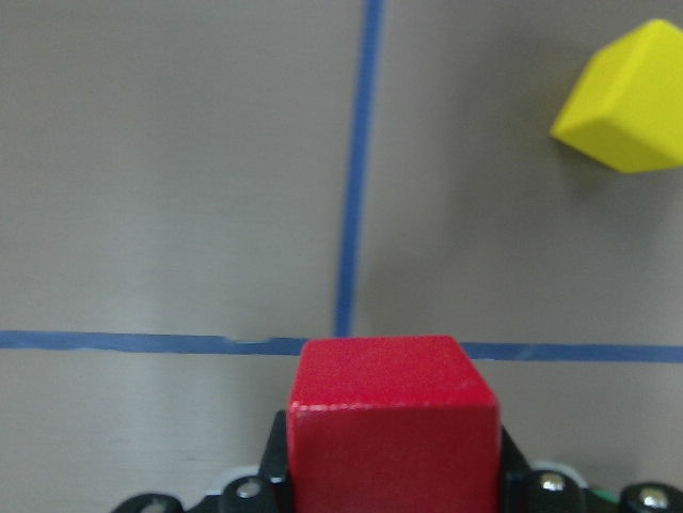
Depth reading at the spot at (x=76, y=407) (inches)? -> Estimated at 10.5 in.
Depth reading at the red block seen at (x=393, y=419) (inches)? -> Estimated at 4.5 in.
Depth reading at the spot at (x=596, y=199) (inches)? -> Estimated at 10.8 in.
